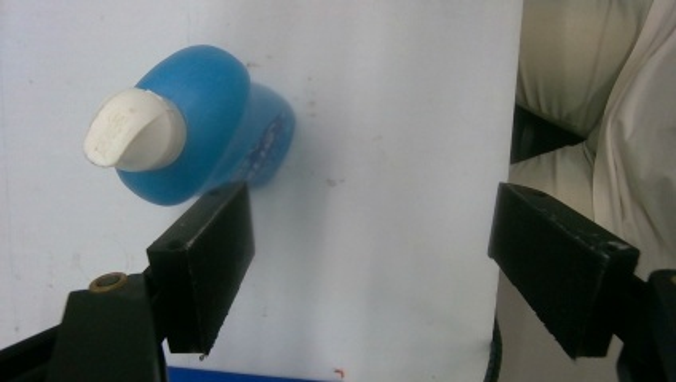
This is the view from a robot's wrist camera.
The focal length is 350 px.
Is a blue bottle visible? True or false?
True
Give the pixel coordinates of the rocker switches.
Rocker switches not visible
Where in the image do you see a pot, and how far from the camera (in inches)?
Not in this picture
